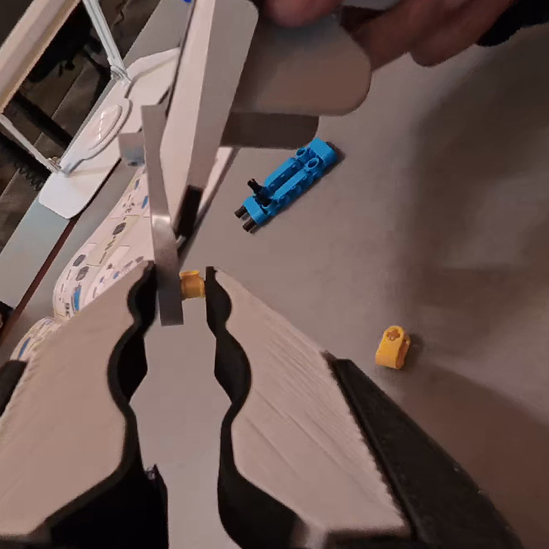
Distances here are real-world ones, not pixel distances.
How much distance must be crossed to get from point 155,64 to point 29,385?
1.739ft

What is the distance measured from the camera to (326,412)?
0.084 meters

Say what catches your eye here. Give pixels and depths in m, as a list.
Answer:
- yellow pin [191,284]: 0.148 m
- loose yellow connector [392,348]: 0.179 m

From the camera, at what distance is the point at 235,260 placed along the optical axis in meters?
0.270

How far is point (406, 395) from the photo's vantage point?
17.5cm

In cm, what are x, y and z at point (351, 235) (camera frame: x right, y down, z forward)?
(3.4, -1.7, 23.2)

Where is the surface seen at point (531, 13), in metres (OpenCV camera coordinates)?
(0.092, -0.096, 0.202)

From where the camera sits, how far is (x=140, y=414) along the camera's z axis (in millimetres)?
243

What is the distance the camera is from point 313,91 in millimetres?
149

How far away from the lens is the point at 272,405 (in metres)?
0.084

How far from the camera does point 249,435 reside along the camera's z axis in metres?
0.076

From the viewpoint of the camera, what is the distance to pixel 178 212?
0.451ft
